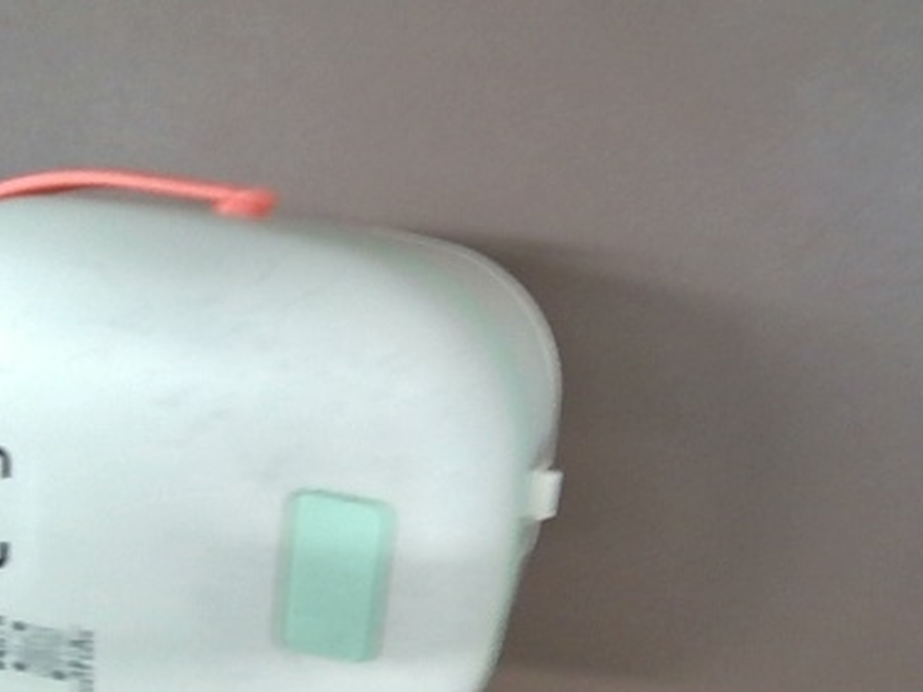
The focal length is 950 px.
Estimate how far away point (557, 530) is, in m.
0.422
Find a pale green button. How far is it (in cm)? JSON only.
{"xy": [338, 535], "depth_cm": 23.7}
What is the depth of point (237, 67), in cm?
39.9
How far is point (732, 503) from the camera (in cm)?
40.9
